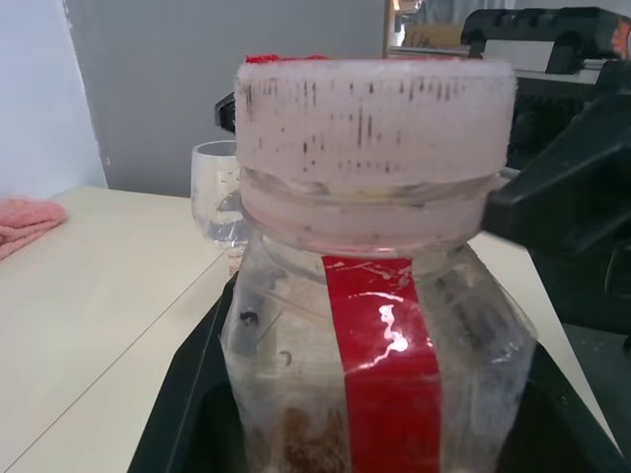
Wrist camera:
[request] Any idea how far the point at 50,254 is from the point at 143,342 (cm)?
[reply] 25.6 centimeters
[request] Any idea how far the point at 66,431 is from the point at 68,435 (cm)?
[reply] 0.4 centimeters
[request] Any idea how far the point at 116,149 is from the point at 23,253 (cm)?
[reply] 32.1 centimeters
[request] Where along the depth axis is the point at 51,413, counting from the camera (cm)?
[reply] 29.0 centimeters
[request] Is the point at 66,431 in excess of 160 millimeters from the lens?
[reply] yep
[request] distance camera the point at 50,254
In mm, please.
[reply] 510 millimeters
